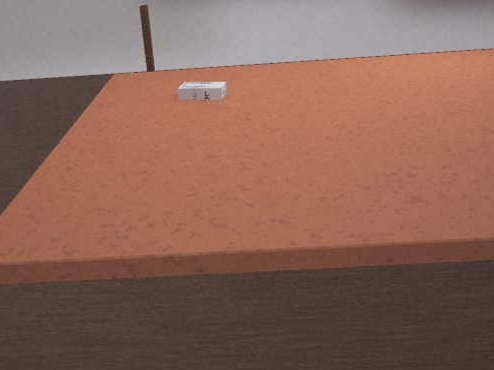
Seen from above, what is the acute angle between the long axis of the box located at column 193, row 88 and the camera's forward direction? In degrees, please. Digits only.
81
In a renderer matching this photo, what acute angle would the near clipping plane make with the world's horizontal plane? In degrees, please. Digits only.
64
